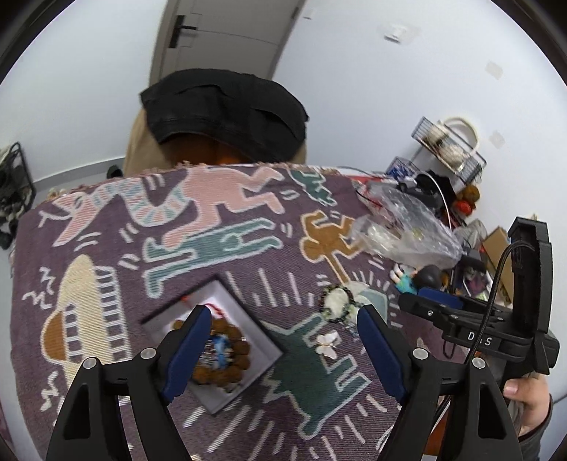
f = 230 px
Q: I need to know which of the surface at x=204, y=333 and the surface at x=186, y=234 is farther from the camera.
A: surface at x=186, y=234
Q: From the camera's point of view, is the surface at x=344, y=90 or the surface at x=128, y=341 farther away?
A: surface at x=344, y=90
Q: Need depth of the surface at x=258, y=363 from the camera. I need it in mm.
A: 219
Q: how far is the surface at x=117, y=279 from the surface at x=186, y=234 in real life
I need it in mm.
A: 127
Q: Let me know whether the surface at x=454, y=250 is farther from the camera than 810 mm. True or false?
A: False.
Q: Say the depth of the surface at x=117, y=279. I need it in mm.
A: 234
